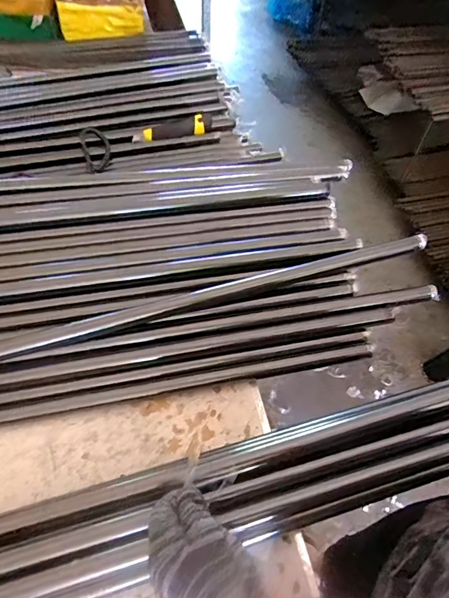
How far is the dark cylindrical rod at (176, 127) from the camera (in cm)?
79.2
